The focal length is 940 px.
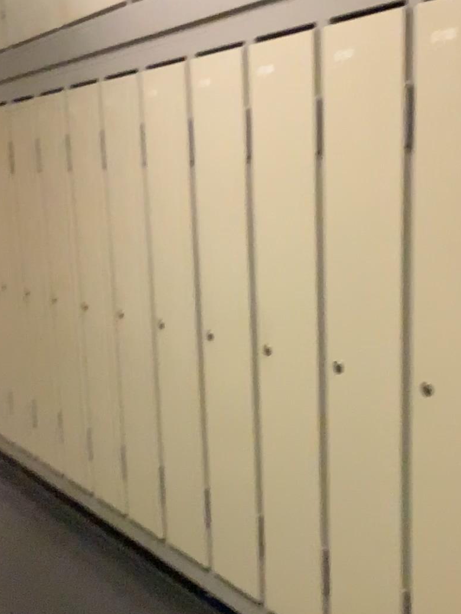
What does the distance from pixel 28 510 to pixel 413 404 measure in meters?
2.55

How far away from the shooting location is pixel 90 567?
3.48 m

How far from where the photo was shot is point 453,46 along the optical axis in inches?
74.3

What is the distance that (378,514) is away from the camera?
2.22 meters

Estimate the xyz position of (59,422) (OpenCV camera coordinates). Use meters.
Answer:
(-0.74, 0.50, 4.09)

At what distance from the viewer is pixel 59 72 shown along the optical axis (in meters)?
3.67

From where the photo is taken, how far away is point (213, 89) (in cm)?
271

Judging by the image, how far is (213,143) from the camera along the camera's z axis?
2728 mm

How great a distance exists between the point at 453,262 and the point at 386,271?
0.72 ft

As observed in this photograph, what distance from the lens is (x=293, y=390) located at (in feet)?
8.14

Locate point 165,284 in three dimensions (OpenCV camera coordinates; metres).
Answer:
(-0.21, -0.07, 3.09)

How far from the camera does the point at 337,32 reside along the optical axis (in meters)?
2.20

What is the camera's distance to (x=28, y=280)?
4.25m

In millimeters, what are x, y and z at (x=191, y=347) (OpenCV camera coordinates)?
(-121, 126, 2969)
